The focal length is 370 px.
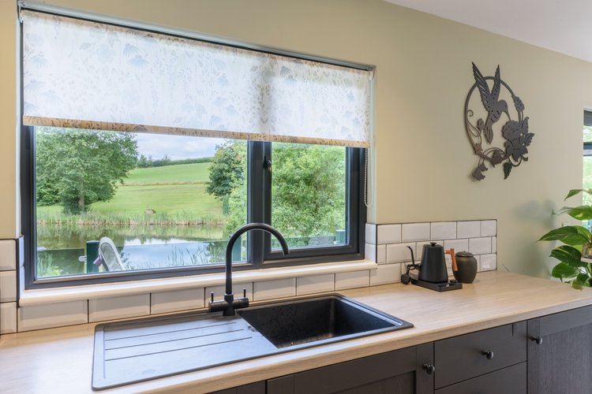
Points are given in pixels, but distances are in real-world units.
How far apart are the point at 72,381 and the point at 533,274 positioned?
2832mm

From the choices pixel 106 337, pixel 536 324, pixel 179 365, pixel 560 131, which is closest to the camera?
pixel 179 365

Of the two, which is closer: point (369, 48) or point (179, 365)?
point (179, 365)

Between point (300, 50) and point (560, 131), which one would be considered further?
point (560, 131)

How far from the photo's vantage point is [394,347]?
124cm

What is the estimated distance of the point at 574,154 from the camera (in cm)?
281

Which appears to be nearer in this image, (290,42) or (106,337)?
(106,337)

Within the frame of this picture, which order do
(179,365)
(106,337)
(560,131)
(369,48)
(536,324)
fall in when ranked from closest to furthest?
1. (179,365)
2. (106,337)
3. (536,324)
4. (369,48)
5. (560,131)

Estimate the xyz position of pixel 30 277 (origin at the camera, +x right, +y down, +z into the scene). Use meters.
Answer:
(-0.99, 0.30, 1.38)

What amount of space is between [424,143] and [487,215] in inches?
27.6

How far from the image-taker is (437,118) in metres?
2.18

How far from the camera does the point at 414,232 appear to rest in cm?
209

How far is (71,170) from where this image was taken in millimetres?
1474

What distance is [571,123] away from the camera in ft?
9.14

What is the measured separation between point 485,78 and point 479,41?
0.77ft

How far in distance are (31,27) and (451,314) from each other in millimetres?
1907

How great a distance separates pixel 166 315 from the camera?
1.45 metres

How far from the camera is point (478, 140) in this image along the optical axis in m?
2.32

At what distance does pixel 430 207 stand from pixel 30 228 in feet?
6.35

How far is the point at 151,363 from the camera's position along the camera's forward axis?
3.44 feet

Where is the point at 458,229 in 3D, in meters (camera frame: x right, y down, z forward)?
(0.99, 0.20, 2.25)

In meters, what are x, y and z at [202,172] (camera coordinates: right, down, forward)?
(-0.43, -0.12, 1.72)

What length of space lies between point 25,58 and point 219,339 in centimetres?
120
